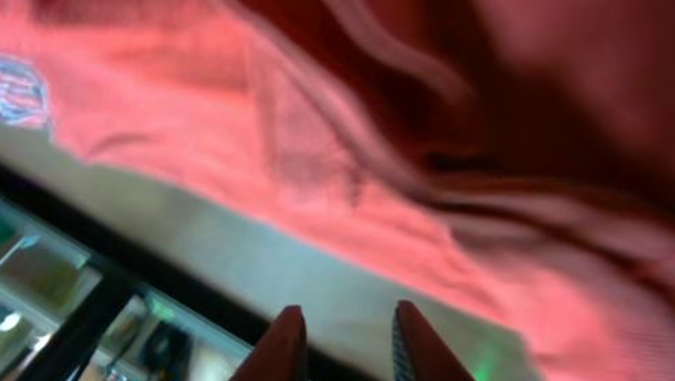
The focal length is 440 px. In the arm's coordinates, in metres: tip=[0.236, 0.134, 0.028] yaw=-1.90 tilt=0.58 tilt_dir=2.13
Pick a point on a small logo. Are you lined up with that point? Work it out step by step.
Small logo: pixel (4, 83)
Going straight down, the gripper lands at: (395, 221)
Gap right in the image ≈ -0.147 m
Gap up in the image ≈ -0.002 m
Image right, in the arm's axes = (cos(yaw), sin(yaw)) = (cos(-1.90), sin(-1.90)) = (-0.323, -0.946)
Image up, in the arm's axes = (-sin(yaw), cos(yaw)) = (0.946, -0.323)
Move = gap right × image right + gap up × image up = -0.147 × (-0.323, -0.946) + (-0.002) × (0.946, -0.323) = (0.046, 0.140) m
New position = tip + move = (0.236, 0.134) + (0.046, 0.140) = (0.282, 0.274) m
Distance to move = √(0.046² + 0.140²) = 0.147 m
Lined up (within 0.02 m)? 0.147 ≥ 0.02, so no
